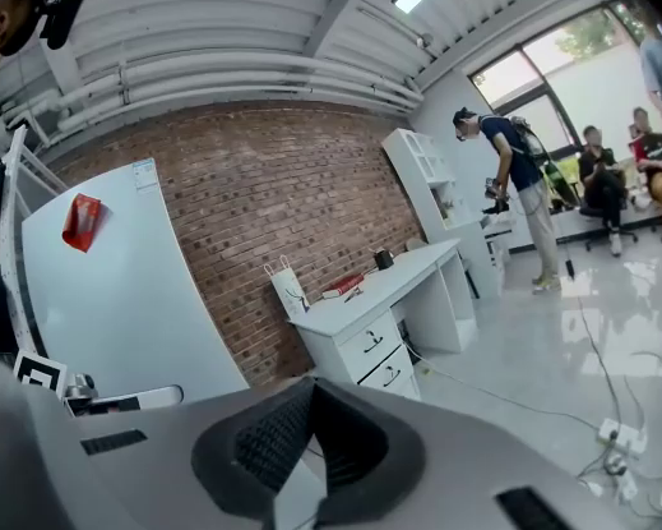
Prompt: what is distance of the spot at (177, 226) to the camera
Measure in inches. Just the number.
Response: 36.5

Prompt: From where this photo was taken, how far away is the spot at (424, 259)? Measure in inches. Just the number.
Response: 43.6

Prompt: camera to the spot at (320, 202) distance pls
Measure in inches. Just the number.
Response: 57.4

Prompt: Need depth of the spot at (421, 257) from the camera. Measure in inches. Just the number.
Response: 47.2

